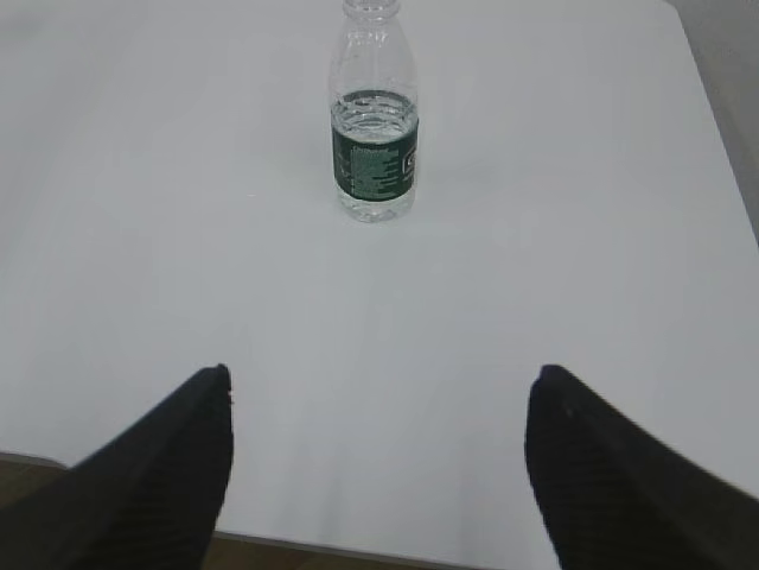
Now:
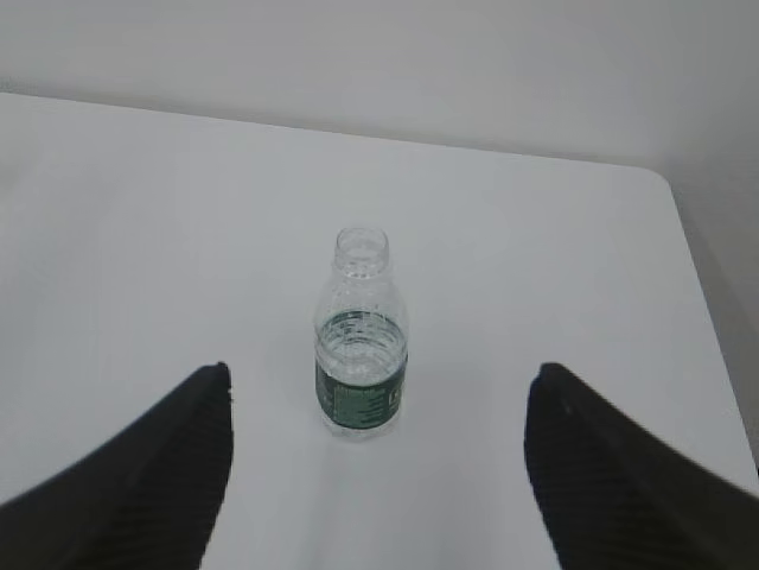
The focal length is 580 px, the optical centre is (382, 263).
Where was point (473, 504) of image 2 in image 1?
[483, 265]
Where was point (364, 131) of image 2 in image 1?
out of view
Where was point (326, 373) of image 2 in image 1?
[341, 134]
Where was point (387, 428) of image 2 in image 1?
[402, 203]
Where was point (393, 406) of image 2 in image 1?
[407, 177]
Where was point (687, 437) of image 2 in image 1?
[687, 211]
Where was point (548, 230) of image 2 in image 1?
[556, 51]
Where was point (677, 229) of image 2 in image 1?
[685, 47]
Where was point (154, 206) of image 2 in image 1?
[168, 41]
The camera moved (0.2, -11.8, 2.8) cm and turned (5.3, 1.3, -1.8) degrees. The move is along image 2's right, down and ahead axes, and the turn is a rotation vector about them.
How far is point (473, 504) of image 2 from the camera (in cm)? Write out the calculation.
In image 1: (483, 265)
Lens distortion: small
Corrected for the turn = (483, 265) rotated by (-5.3, -1.3, 1.8) degrees = (469, 322)
Disparity in y = 322 - 504 = -182 px
Pixels from centre = 322 - 263 = 59 px
Depth = (focal length × move down - pixels from centre × move ahead) / disparity = (580 × (-11.8) - 59 × 2.8) / (-182) = (-6844 - 165.2) / (-182) = -7009.2 / (-182) = 38.5 cm
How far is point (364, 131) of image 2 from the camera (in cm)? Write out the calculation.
In image 1: out of view, so can't triangulate
Estimated depth ≈ 70.0 cm
